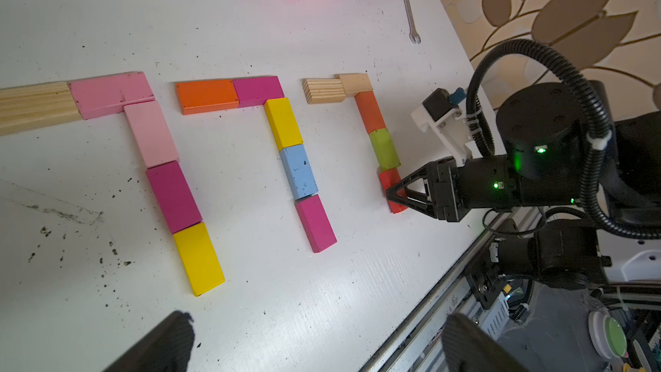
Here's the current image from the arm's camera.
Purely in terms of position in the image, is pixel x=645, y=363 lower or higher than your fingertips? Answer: Pixel x=645, y=363 is lower in the image.
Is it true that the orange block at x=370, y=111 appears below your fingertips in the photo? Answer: No.
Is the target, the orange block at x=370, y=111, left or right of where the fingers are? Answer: Right for the orange block at x=370, y=111.
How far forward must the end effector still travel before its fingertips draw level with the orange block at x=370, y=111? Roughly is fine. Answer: 35 cm from the fingertips.
